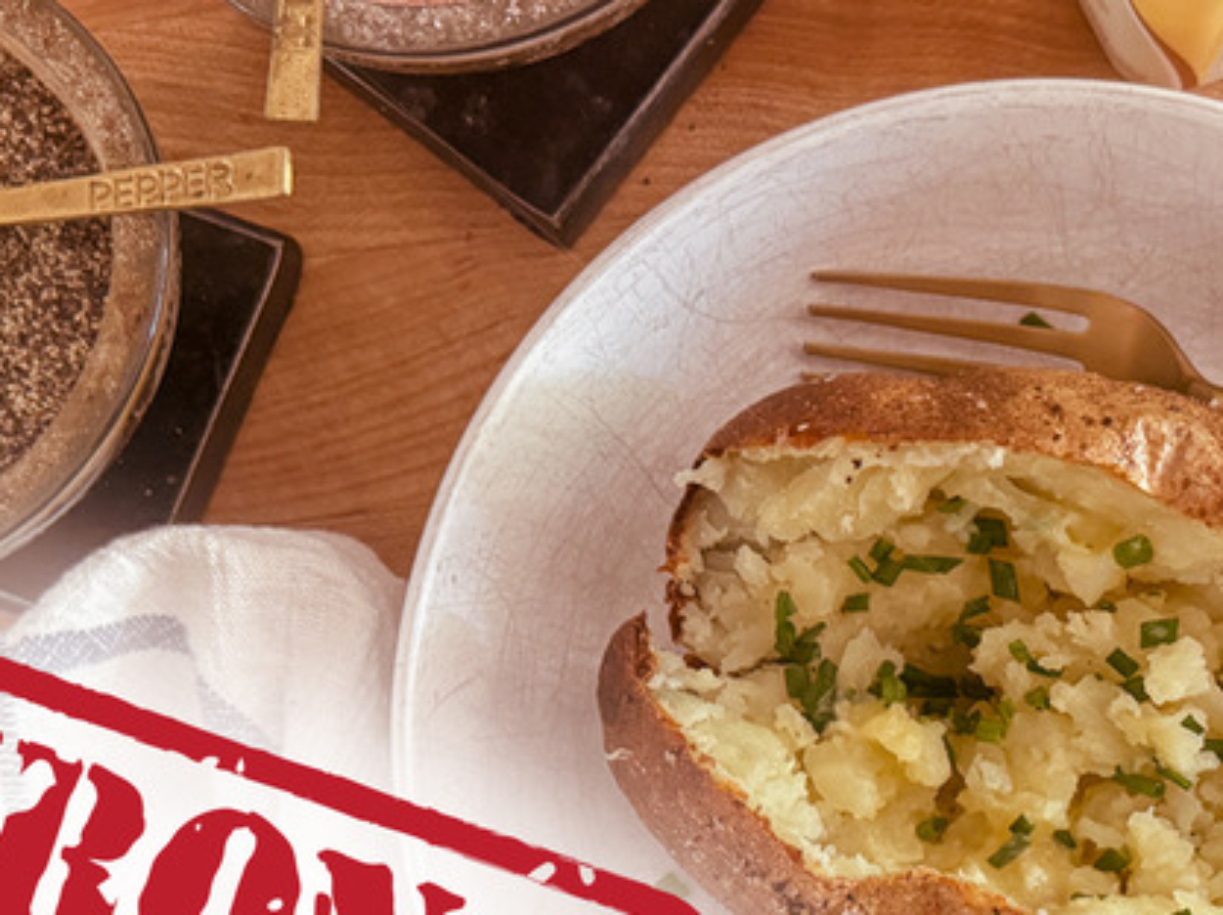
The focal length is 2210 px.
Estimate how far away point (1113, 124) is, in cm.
36.7
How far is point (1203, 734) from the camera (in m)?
0.332
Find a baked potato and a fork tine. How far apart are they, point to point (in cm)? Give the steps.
Baked potato: at (1057, 714), depth ≈ 33.7 cm
Fork tine: at (975, 288), depth ≈ 36.5 cm
Offset across the image ≈ 7.0 cm
Depth offset = 36.5 - 33.7 = 2.8 cm
Total distance = √(offset across the image² + depth offset²) = √(7.0² + 2.8²) = 7.5 cm
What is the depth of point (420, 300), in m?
0.387
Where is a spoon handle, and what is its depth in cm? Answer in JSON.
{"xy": [115, 192], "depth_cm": 35.2}
